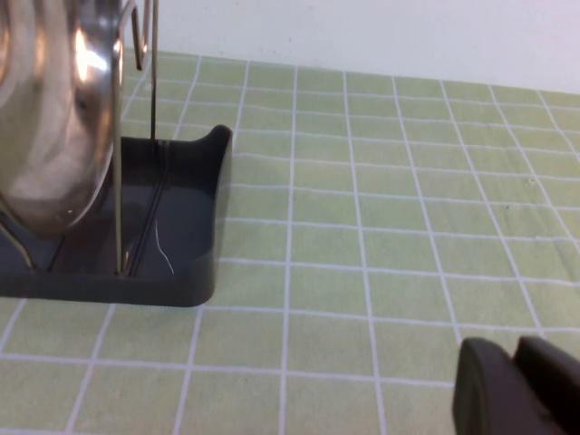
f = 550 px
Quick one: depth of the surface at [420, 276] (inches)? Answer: 14 inches
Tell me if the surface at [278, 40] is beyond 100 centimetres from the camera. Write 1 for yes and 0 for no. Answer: 0
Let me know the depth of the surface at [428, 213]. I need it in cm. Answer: 41 centimetres
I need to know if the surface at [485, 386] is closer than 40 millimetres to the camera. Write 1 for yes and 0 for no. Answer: 0
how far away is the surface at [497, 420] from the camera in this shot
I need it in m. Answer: 0.08 metres
